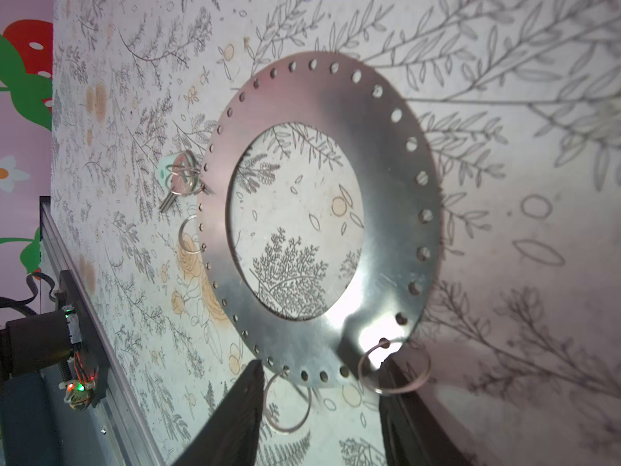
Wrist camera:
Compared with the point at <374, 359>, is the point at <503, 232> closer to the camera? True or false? True.
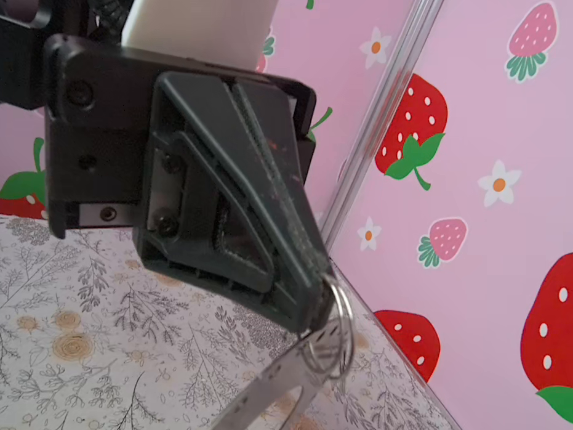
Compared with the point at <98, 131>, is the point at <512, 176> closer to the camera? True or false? False.
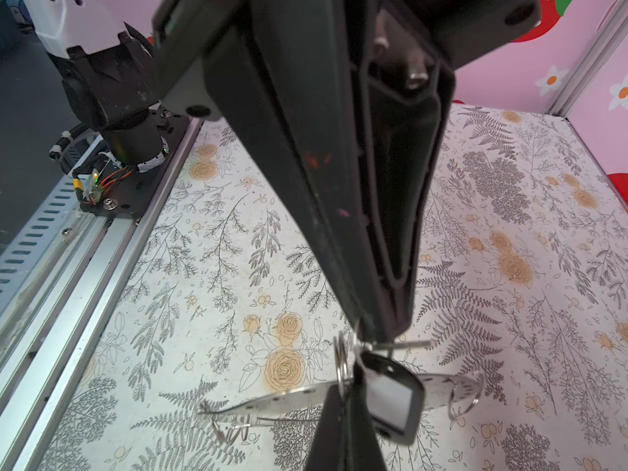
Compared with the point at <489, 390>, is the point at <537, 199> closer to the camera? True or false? False.
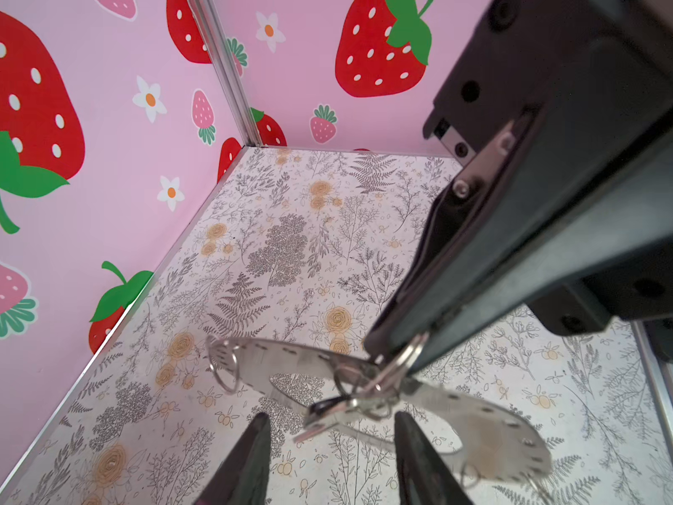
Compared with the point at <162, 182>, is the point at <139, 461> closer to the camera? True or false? True.
